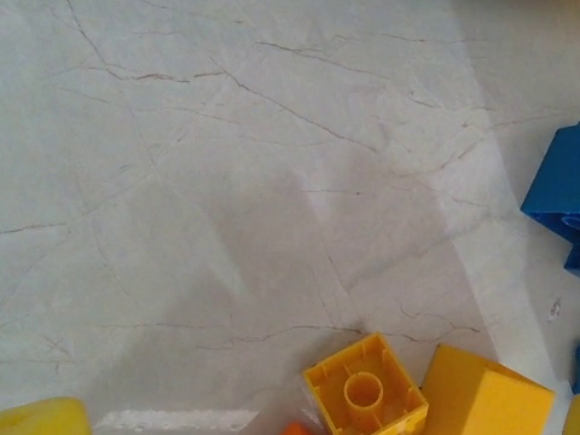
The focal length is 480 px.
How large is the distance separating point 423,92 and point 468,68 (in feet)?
0.071

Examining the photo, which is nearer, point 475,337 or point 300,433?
point 300,433

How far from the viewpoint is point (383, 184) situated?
0.175 m

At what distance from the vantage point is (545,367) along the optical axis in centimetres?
19.2

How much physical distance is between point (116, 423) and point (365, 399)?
0.278 feet

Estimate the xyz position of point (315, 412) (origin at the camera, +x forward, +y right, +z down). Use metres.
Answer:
(0.172, 0.010, 0.072)

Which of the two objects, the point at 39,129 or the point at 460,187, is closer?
the point at 39,129

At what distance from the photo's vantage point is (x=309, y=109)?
0.168 m

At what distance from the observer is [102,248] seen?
156mm

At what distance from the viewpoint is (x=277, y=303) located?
168 millimetres

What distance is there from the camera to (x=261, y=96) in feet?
0.541

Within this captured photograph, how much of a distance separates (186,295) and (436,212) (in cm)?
9.7

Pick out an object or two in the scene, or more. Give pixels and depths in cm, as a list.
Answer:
- yellow brick [364, 399]: 16.3 cm

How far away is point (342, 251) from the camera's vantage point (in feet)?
0.566

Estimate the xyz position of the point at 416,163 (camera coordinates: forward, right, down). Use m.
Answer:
(0.177, 0.048, -0.020)

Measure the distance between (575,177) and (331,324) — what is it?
0.343ft

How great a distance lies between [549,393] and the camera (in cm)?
15.7
